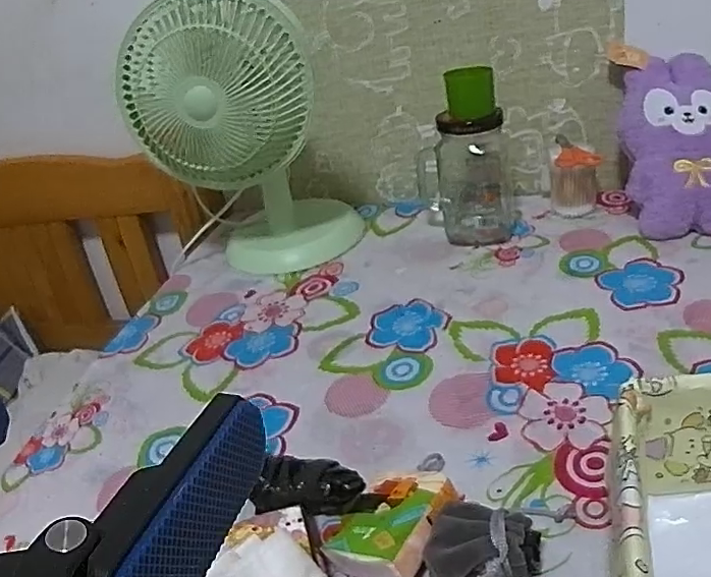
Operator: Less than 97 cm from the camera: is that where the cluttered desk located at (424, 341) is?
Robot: Yep.
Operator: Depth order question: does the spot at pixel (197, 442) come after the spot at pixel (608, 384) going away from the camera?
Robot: Nope.
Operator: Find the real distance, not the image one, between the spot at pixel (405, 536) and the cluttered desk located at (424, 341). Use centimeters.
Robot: 23.2 cm.
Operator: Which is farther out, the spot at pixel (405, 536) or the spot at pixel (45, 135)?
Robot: The spot at pixel (45, 135).
